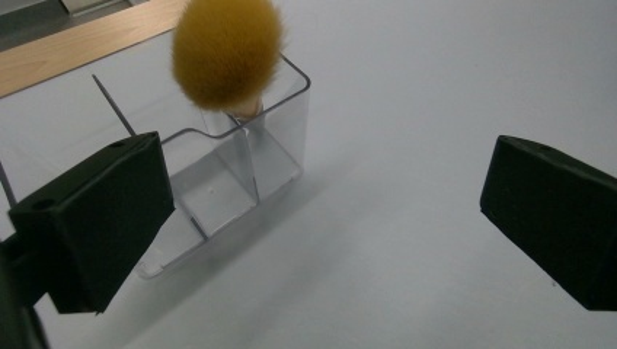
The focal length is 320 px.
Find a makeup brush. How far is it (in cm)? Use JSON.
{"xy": [227, 38], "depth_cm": 7.5}
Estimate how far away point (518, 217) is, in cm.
7.9
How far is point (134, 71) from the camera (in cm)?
27.8
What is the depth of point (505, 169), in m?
0.08
